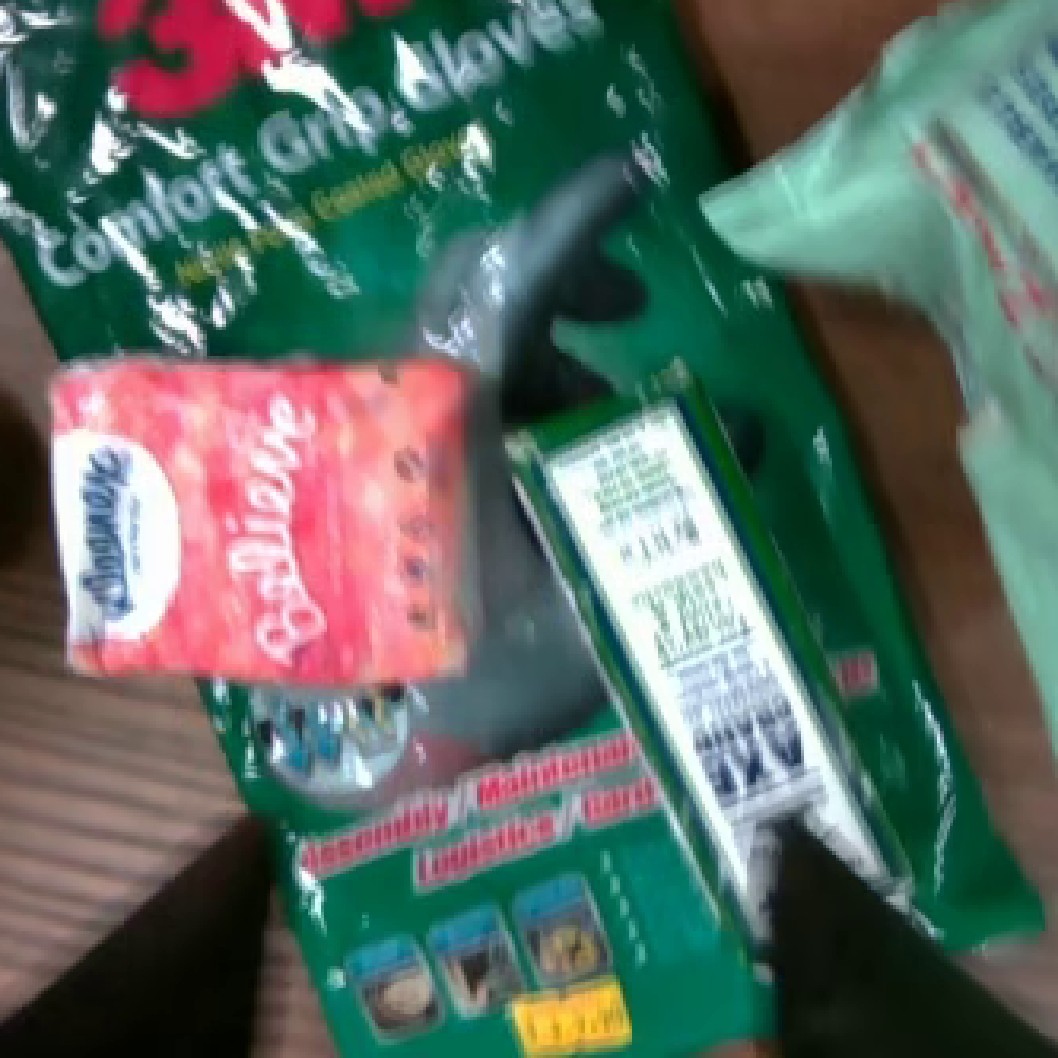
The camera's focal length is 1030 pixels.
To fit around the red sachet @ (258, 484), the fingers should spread 2.8 inches.
